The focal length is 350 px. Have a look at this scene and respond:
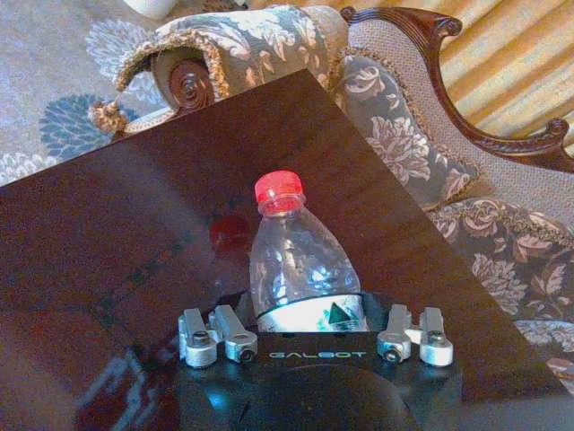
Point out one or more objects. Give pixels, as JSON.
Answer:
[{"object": "clear plastic red-capped bottle", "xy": [300, 259]}]

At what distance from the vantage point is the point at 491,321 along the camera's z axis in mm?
455

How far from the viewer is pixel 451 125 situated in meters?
1.427

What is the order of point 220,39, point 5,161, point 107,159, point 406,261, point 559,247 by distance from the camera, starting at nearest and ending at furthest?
point 107,159
point 406,261
point 220,39
point 5,161
point 559,247

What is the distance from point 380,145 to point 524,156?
62.3cm

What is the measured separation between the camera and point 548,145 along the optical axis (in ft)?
4.518

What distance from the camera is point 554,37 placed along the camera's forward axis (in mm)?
1589

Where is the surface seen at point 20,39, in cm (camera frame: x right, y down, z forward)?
(-90.6, -61.1, 118.6)

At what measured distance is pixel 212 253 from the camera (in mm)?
238

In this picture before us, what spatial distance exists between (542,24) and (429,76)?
68.9 cm

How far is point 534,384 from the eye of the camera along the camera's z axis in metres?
0.442

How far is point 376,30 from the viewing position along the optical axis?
4.446ft

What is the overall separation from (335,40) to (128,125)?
77.3 centimetres

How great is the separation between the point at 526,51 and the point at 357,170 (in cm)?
178.6

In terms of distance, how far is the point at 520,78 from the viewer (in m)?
1.715

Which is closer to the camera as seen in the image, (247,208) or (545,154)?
(247,208)

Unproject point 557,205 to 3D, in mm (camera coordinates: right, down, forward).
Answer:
(1059, -58, 1380)

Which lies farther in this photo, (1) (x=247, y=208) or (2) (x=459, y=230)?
(2) (x=459, y=230)
